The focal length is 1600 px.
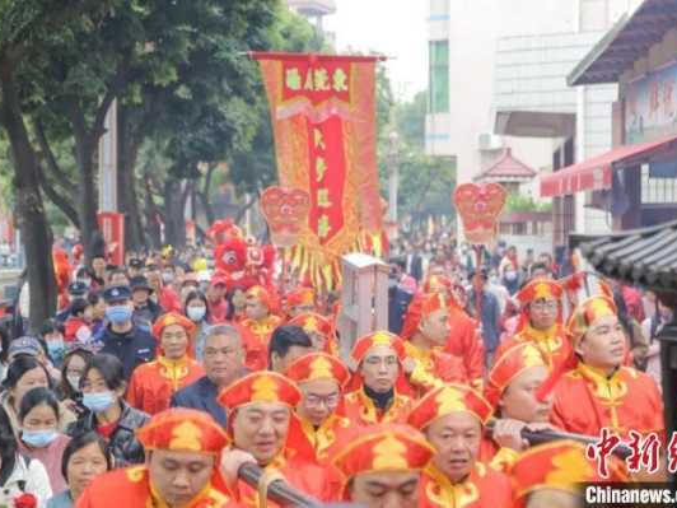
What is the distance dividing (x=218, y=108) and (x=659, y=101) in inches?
408

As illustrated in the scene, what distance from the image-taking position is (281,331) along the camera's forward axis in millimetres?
10415

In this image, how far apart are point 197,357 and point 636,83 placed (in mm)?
14146

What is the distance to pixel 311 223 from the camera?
17.5 m

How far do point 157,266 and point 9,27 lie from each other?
538 cm

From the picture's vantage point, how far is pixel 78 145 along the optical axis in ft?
86.7

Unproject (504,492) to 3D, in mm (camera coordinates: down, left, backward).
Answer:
(994, -694, -6689)

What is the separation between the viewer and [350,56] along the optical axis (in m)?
17.8

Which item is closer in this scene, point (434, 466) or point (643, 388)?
point (434, 466)

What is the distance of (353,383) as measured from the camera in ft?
32.2

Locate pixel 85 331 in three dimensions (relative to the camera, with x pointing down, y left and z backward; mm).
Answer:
(685, 2229, -14148)

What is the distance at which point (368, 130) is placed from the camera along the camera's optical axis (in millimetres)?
17858

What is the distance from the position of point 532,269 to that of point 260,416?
468 inches

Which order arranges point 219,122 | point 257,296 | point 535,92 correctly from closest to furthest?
point 257,296, point 219,122, point 535,92

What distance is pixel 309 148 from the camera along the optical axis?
17.7 metres

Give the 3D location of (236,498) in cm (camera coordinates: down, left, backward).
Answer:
(108, 45, -707)

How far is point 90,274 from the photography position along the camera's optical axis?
21558mm

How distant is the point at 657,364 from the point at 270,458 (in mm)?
4612

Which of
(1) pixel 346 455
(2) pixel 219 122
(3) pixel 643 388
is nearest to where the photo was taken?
(1) pixel 346 455

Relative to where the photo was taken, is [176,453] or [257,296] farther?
[257,296]

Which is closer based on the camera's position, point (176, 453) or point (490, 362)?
point (176, 453)

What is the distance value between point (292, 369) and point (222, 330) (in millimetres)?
1203

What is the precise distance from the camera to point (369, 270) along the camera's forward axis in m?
12.5
